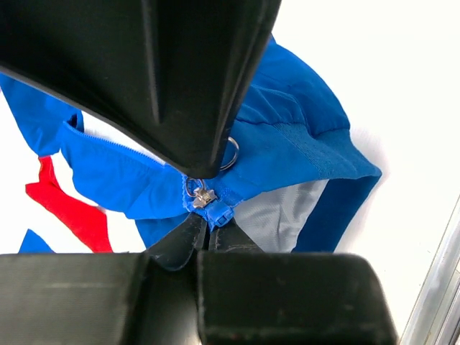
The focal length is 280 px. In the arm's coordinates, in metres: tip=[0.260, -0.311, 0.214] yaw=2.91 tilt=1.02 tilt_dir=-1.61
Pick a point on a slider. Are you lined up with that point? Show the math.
Slider: pixel (203, 196)
Where the gripper would land, going straight down: (269, 205)
Offset right in the image ≈ 0.005 m (measured parallel to the ground, though from here the point appears left of the landing spot)
Offset up in the image ≈ 0.004 m
Image right, in the arm's axes = (cos(yaw), sin(yaw)) = (cos(2.91), sin(2.91)) = (-0.973, 0.230)
Image up, in the arm's axes = (-sin(yaw), cos(yaw)) = (-0.230, -0.973)
Move = offset right * image right + offset up * image up = 0.005 * (-0.973, 0.230) + 0.004 * (-0.230, -0.973) = (-0.006, -0.003) m
Goal = tip + move = (0.260, -0.311) + (-0.006, -0.003) = (0.254, -0.314) m
Distance to move = sqrt((-0.006)^2 + (-0.003)^2) = 0.007 m
Lined up (within 0.02 m)? 0.007 < 0.02, so yes
